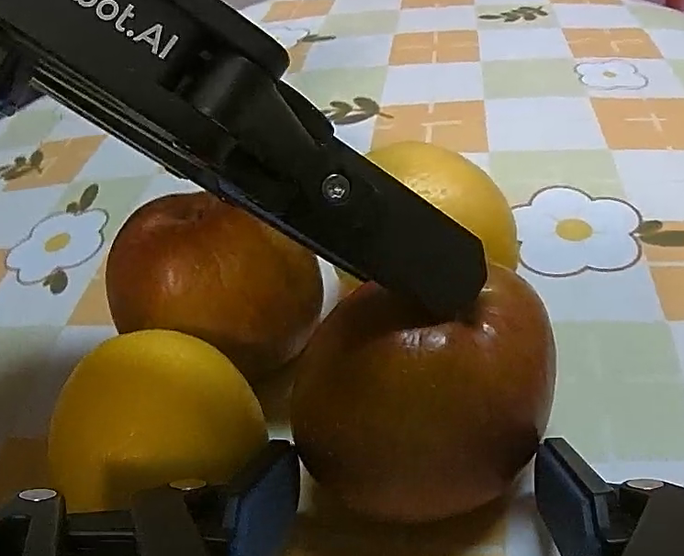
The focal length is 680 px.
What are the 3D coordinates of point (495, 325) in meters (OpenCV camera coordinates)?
(0.028, 0.009, 0.125)

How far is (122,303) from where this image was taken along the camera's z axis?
19.1cm

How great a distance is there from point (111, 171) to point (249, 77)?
29.1 cm

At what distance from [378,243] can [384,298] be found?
0.015 metres

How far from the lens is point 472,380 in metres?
0.121

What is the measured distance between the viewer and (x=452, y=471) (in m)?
0.124

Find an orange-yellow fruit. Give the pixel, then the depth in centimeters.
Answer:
(155, 431), 14.3 centimeters

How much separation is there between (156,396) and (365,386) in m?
0.052

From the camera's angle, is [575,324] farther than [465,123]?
No

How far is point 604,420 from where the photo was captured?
17.8 cm

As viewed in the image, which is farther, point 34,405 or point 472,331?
point 34,405

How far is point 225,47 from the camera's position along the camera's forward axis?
8.4cm

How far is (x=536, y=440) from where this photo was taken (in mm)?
133

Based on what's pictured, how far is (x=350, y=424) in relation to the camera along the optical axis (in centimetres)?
12.4

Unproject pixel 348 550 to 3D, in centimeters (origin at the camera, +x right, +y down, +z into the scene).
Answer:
(0.1, 6.8, 16.2)

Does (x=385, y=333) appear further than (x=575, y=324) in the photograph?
No

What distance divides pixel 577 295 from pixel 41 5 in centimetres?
18.8

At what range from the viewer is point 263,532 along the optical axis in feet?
0.379
